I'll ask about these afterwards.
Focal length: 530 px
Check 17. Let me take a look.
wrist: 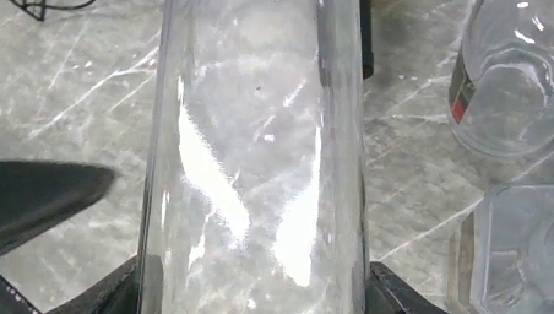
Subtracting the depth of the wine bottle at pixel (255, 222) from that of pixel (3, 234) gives 3.2cm.
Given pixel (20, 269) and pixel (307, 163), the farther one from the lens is pixel (20, 269).
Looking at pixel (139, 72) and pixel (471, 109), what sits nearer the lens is pixel (471, 109).
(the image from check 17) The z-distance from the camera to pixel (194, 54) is 13.6cm.
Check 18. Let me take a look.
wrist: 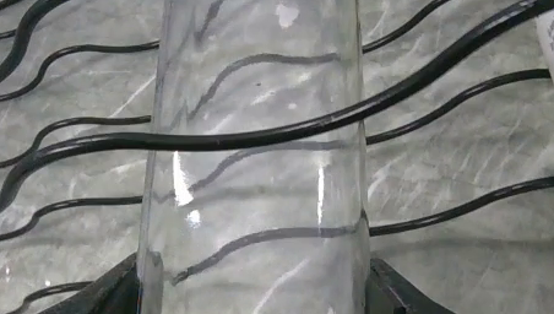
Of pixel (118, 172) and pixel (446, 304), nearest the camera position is pixel (446, 304).
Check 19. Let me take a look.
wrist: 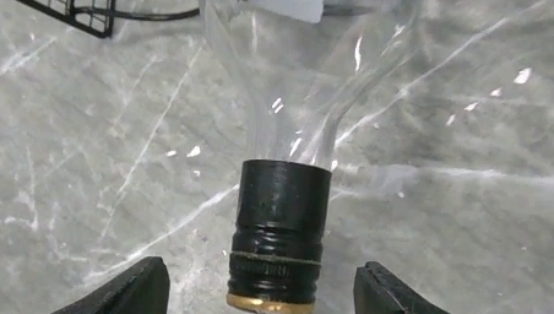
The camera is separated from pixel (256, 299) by 15.6cm.
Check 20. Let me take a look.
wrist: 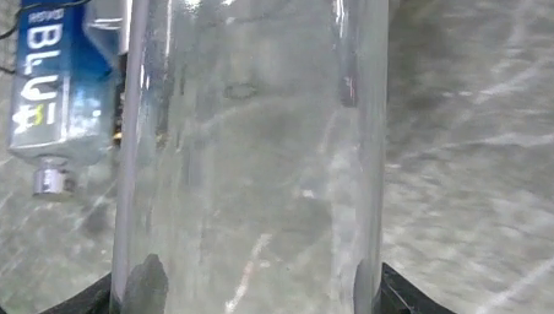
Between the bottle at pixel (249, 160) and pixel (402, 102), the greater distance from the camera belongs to pixel (402, 102).
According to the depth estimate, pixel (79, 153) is 47.0cm from the camera.
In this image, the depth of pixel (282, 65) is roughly 11.4cm.
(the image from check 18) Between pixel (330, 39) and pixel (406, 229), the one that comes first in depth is pixel (330, 39).
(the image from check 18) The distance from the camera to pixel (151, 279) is 12.4cm.
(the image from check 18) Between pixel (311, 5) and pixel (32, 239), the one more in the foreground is pixel (311, 5).
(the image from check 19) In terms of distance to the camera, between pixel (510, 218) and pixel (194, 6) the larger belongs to pixel (194, 6).
